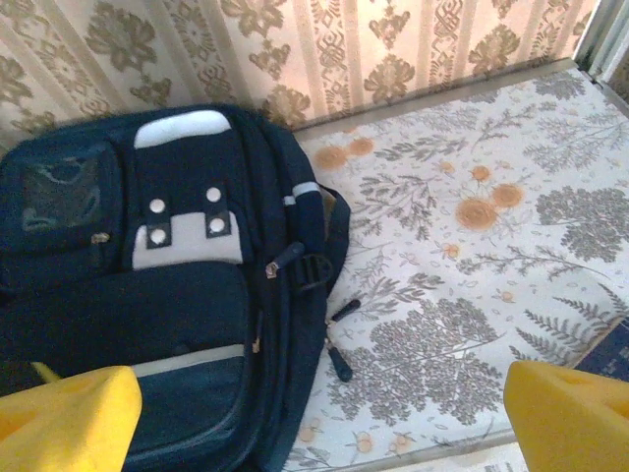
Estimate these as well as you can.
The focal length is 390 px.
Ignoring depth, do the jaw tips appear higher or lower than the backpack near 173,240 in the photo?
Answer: In the photo, the jaw tips appear lower than the backpack near 173,240.
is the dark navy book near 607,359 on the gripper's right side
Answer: Yes.
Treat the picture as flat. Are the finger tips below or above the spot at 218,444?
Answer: In the picture, the finger tips are above the spot at 218,444.
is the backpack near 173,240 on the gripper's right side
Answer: No.
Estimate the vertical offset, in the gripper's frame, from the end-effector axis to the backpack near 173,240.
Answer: The gripper should go 9.3 centimeters down.
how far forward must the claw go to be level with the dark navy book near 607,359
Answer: Approx. 16.0 centimeters.
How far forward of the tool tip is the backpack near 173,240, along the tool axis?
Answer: Still 27.3 centimeters.
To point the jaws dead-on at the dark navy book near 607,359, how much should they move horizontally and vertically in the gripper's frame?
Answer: Go 23.1 centimeters right and 14.4 centimeters down.
